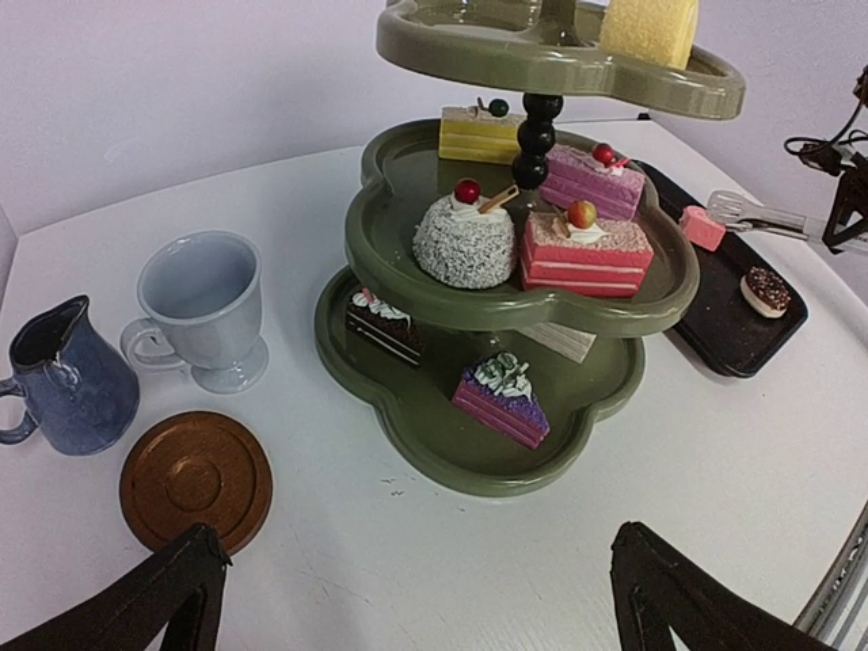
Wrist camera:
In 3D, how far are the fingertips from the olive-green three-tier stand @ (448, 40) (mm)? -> Roughly 165 millimetres.
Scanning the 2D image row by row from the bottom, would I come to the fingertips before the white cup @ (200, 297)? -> Yes.
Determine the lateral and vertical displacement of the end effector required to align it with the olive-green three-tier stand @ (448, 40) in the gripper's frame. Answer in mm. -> Right by 10 millimetres, then up by 116 millimetres.
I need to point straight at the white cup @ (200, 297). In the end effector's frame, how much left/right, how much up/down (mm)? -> Left by 167 millimetres, then down by 35 millimetres.
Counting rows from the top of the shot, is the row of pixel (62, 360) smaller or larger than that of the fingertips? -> Smaller.
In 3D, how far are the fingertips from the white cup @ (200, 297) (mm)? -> Roughly 288 millimetres.
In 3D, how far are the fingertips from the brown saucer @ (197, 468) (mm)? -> Roughly 243 millimetres.
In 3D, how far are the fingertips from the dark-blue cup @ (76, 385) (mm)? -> Roughly 280 millimetres.
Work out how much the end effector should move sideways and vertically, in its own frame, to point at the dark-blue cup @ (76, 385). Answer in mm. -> Left by 233 millimetres, then down by 61 millimetres.
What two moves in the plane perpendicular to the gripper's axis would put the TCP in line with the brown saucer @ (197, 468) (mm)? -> Left by 152 millimetres, then down by 124 millimetres.
